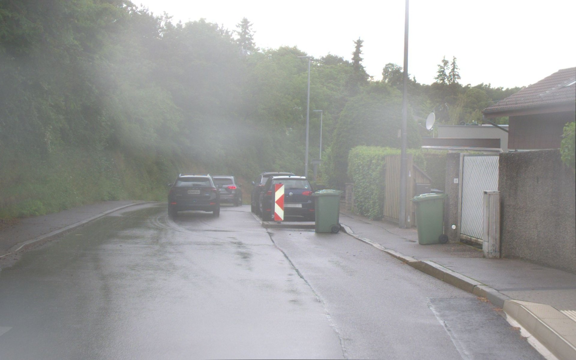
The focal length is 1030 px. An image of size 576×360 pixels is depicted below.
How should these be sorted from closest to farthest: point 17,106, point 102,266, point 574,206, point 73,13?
point 574,206 → point 102,266 → point 73,13 → point 17,106

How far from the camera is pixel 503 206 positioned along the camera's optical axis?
17.5m

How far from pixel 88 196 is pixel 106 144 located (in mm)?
10546

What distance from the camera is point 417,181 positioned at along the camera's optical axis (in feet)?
86.6

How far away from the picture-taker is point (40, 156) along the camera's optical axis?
34588mm

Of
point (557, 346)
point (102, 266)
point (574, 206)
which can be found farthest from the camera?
point (102, 266)

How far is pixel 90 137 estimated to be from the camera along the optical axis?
149 ft

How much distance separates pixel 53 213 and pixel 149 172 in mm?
36115

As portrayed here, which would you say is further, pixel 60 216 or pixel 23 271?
pixel 60 216

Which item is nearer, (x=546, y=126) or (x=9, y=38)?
(x=9, y=38)

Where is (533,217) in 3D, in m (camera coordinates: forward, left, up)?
(16.44, -3.96, -0.66)

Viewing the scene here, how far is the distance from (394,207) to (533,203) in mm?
13031

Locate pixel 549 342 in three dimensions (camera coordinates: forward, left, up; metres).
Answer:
(9.09, -2.33, -1.46)

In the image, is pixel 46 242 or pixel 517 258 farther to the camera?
pixel 46 242

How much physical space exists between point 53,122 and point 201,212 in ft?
28.4

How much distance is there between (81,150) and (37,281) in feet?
94.5

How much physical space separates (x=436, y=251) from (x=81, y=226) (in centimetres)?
1043

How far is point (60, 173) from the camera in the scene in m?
36.6

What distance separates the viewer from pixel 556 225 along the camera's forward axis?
15310 millimetres

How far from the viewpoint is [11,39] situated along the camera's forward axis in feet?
75.9

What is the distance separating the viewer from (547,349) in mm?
8959

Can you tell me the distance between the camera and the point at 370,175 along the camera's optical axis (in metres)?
32.1

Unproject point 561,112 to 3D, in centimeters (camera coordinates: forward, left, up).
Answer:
(3941, -1054, 241)
